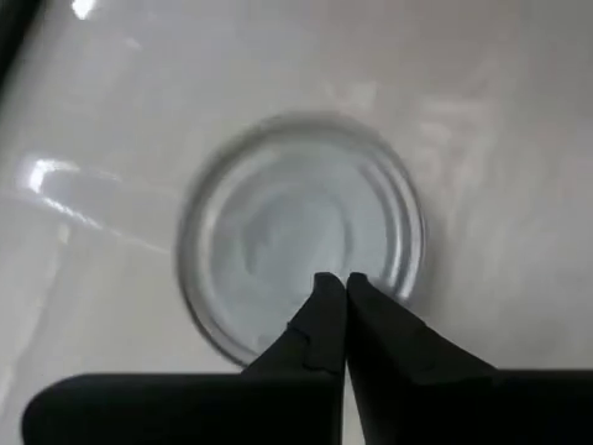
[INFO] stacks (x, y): Stacks not visible.
